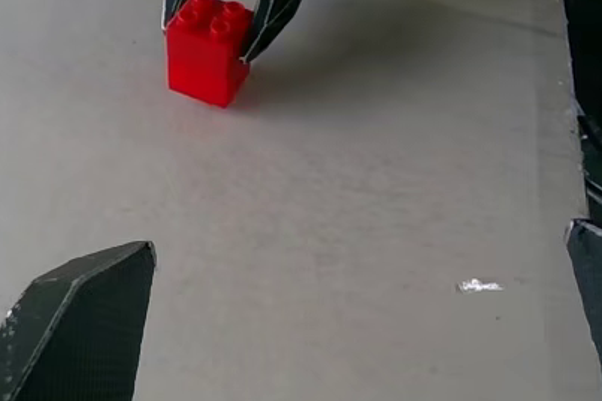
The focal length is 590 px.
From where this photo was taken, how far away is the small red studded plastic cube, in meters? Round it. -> Close to 0.26 m.
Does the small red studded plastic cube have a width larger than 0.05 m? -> No
